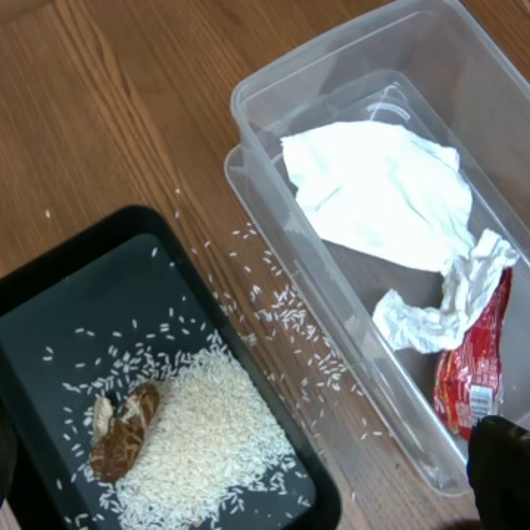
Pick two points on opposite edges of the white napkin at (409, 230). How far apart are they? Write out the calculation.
Actual size ≈ 19.4 cm
Edge pixels: (343, 122), (469, 327)
Size in pixels = √((469 - 343)² + (327 - 122)²) = 241 px
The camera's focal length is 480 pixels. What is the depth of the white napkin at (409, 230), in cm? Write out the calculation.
Depth = focal length · actual size / size in pixels = 480 · 19.4 / 241 = 38.6 cm
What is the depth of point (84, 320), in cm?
37.7
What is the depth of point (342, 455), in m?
0.36
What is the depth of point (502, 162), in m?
0.40
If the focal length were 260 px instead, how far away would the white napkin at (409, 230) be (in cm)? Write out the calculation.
Depth = focal length · actual size / size in pixels = 260 · 19.4 / 241 = 20.9 cm
